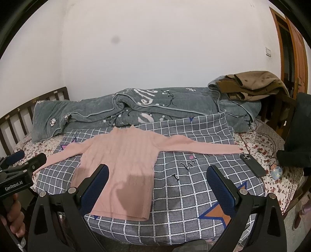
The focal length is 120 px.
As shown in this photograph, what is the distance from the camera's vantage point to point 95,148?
1.756 ft

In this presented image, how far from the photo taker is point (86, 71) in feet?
3.156

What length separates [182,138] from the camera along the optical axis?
0.540 meters

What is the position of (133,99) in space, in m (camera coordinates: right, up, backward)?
(-0.152, 0.201, -0.713)

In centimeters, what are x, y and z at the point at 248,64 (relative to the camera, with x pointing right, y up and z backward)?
(89.0, 67.6, -78.3)

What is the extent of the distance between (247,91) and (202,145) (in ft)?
1.396

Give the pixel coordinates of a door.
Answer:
[300, 54]

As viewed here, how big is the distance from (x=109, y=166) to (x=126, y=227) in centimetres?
24.1

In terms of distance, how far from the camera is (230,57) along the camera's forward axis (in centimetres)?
79.5

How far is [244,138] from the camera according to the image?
1.844 feet

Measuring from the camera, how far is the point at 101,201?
30.2 centimetres

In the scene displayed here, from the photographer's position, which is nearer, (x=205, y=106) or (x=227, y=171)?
(x=227, y=171)

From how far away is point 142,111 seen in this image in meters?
0.716

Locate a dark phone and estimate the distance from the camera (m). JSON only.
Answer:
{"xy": [253, 164], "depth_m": 0.360}

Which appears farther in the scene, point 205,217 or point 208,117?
point 208,117

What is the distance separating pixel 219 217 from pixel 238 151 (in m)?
0.331

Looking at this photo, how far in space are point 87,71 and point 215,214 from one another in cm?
142.2

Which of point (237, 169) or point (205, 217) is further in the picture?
point (237, 169)

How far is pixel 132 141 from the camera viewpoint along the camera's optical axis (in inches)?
23.17
